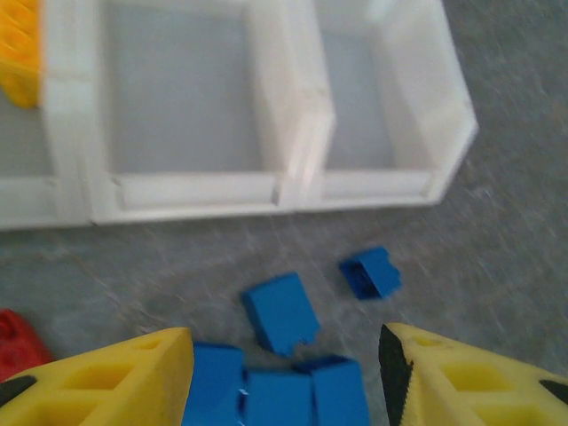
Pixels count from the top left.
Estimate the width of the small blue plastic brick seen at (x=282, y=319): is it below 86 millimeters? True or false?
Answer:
True
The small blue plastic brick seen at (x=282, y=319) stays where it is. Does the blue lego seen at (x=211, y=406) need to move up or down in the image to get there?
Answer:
Up
